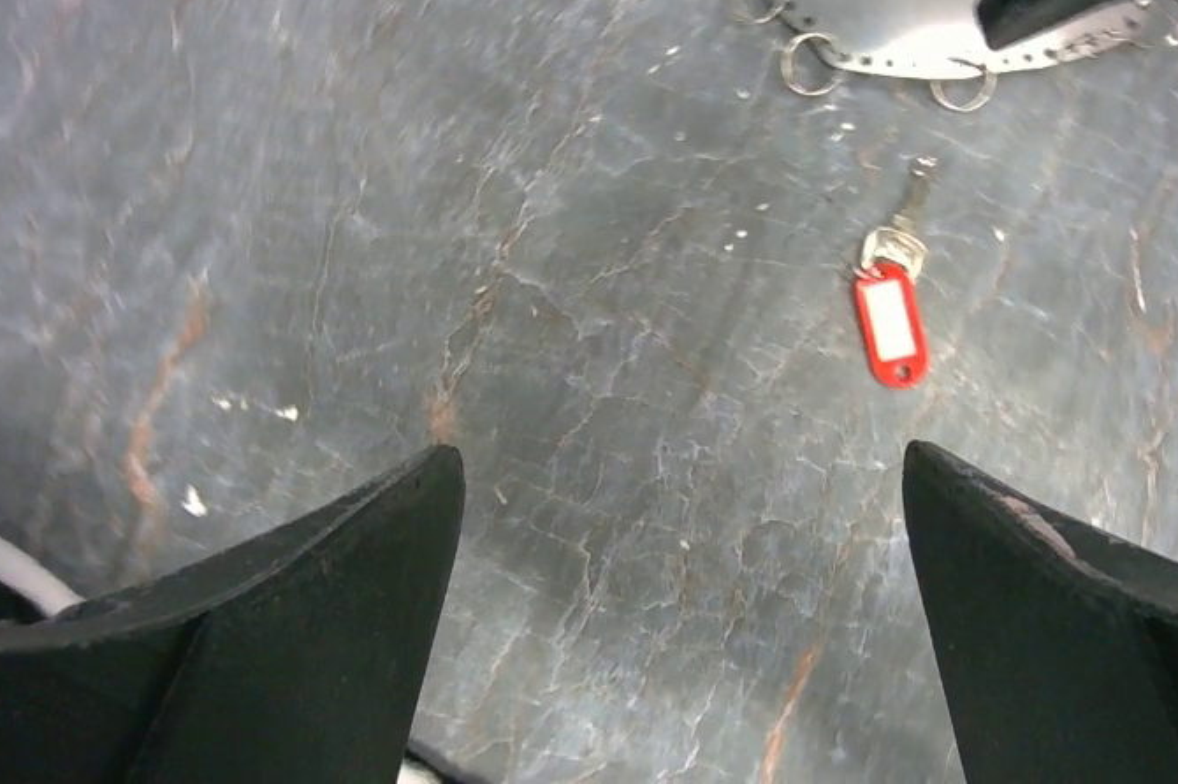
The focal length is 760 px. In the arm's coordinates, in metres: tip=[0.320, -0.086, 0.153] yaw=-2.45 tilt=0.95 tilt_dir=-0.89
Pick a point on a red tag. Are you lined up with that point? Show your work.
Red tag: pixel (881, 287)
Where the gripper would land if lowered vertically: (677, 439)
Offset right in the picture ≈ 0.078 m
Offset up in the picture ≈ 0.059 m
Picture right, in the arm's axes = (cos(yaw), sin(yaw)) = (cos(-2.45), sin(-2.45)) = (-0.770, -0.638)
Picture up, in the arm's axes = (-sin(yaw), cos(yaw)) = (0.638, -0.770)
Move = offset right · picture right + offset up · picture up = 0.078 · (-0.770, -0.638) + 0.059 · (0.638, -0.770) = (-0.022, -0.095) m
Target = tip + move = (0.320, -0.086) + (-0.022, -0.095) = (0.298, -0.181) m
Distance to move = √((-0.022)² + (-0.095)²) = 0.098 m
Lined up (within 0.02 m)? 0.098 ≥ 0.02, so no
